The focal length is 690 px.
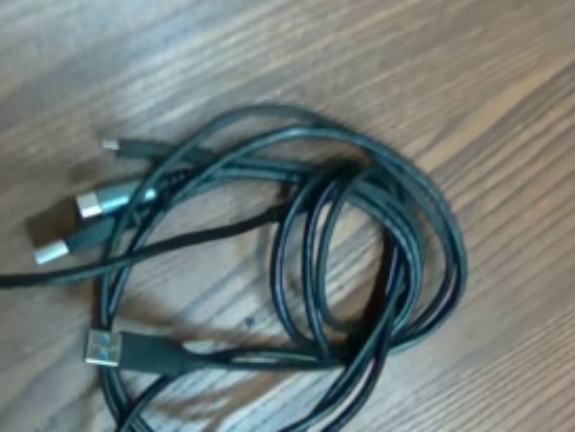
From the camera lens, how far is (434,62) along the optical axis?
29.7cm

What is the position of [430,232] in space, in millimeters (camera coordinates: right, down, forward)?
(65, 8, 315)

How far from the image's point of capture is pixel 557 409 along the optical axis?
0.359m

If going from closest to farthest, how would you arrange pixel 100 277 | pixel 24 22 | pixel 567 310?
pixel 24 22 < pixel 100 277 < pixel 567 310

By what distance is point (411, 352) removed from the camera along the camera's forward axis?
1.059 feet

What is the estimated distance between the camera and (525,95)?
0.313m

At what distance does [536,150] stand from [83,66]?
0.203 meters

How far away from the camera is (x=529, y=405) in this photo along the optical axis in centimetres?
35.2

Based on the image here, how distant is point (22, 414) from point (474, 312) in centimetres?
21.0

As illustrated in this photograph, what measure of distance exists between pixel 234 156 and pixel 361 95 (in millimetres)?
60

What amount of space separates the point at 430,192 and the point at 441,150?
2.0cm

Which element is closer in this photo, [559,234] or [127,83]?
[127,83]

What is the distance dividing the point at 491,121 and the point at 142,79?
15.4 centimetres

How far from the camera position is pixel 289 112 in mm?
280

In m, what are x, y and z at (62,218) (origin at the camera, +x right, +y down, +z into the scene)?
(-0.086, 0.001, 0.262)

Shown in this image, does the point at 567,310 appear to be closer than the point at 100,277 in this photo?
No

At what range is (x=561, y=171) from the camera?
1.076 feet

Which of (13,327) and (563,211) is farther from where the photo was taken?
(563,211)

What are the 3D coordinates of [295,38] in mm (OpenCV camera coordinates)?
(3, -69, 276)

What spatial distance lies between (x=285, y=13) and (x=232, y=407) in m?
0.167

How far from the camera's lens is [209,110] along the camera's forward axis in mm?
271

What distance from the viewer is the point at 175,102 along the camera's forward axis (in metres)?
0.267

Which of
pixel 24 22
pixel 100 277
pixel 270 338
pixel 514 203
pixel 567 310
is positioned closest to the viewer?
pixel 24 22
